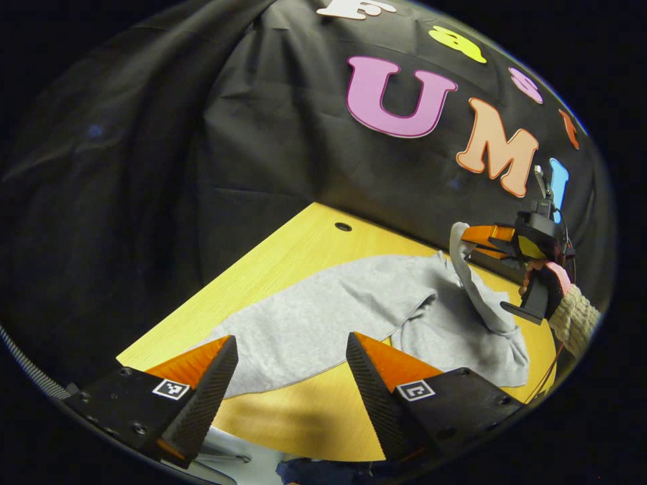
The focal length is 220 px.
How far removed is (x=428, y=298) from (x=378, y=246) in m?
0.256

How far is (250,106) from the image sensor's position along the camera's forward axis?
51.8 centimetres

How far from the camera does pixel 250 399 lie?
0.154 m

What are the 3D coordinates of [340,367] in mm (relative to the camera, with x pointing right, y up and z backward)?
(25, -171, -222)

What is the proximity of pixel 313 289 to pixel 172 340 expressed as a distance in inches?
8.97

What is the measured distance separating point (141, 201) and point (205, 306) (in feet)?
1.253

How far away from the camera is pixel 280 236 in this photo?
48.2 cm

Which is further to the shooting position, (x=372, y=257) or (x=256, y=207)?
(x=256, y=207)

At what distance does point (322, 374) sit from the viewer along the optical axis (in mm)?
208

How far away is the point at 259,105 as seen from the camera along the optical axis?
52.5cm

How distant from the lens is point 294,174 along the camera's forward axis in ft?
2.205

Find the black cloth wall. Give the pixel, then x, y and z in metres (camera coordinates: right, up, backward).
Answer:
[241,148], at (-0.249, 0.342, -0.588)

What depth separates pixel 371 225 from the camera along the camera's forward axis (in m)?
0.706

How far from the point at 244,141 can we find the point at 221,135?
0.259 ft

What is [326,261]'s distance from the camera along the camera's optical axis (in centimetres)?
43.5

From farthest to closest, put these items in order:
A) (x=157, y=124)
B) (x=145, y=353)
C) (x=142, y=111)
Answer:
1. (x=157, y=124)
2. (x=142, y=111)
3. (x=145, y=353)

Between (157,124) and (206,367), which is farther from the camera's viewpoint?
(157,124)

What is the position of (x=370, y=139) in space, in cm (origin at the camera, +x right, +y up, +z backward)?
(15.3, 35.7, -58.3)
